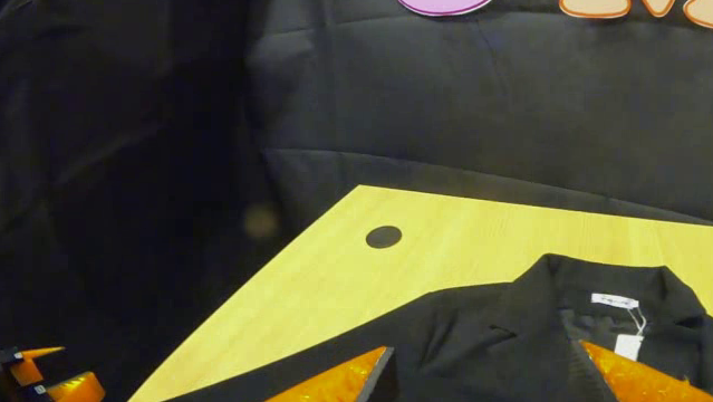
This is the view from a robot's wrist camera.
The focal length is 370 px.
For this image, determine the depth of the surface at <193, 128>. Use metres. 0.92 metres
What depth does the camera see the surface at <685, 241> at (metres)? 0.35 metres
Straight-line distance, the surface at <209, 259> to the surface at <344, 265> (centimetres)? 72 centimetres
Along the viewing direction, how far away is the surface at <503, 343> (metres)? 0.31 metres
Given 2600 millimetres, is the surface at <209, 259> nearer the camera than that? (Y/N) Y
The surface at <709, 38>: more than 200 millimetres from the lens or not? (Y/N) Y
